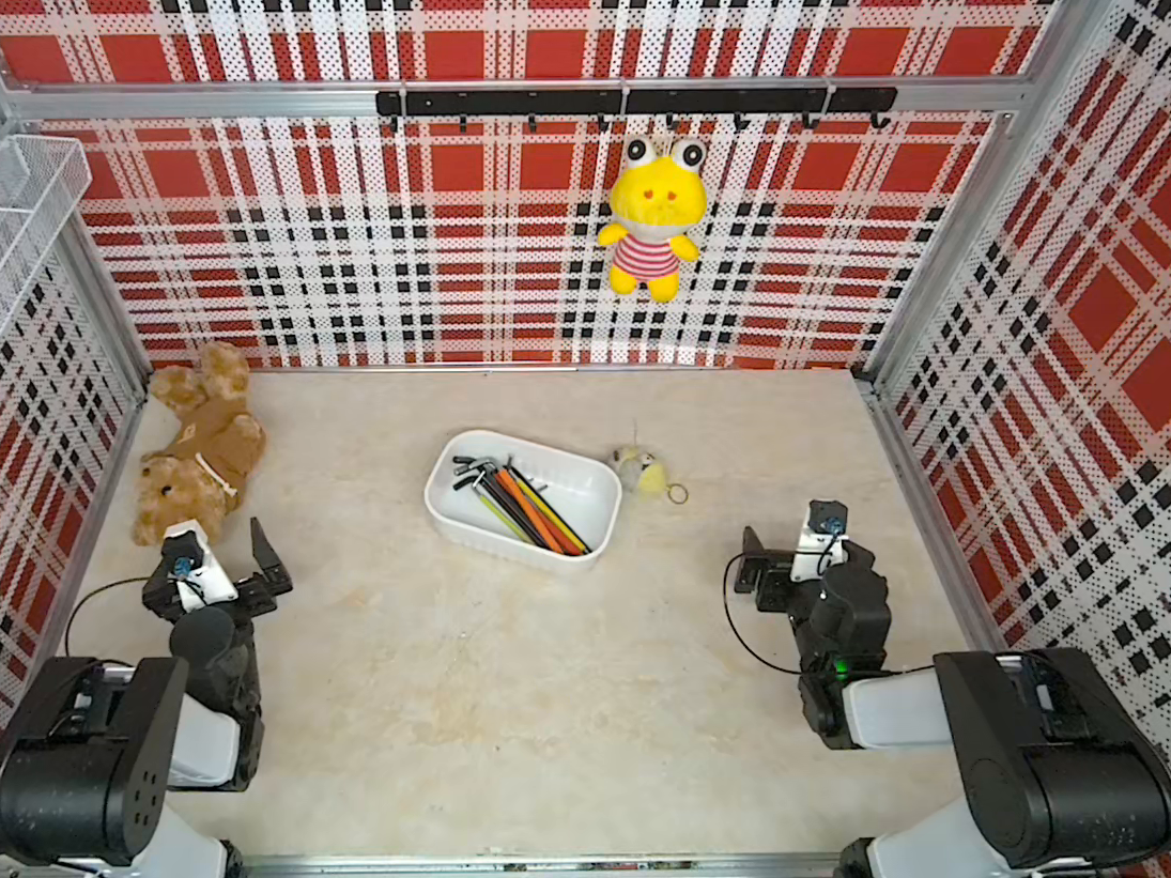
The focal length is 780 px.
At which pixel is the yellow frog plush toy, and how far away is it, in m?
(657, 195), 0.930 m
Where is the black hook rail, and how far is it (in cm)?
(601, 103), 90.5 cm
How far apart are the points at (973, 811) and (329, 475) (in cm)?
83.8
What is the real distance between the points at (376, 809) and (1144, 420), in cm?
88.5
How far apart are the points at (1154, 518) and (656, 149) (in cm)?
64.5
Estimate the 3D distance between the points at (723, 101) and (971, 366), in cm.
51.0
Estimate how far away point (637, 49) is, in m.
0.892
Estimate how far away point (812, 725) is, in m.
0.727
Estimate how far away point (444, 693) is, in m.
0.913
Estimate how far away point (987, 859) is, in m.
0.504
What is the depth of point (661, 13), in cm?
86.1
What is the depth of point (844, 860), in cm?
69.7
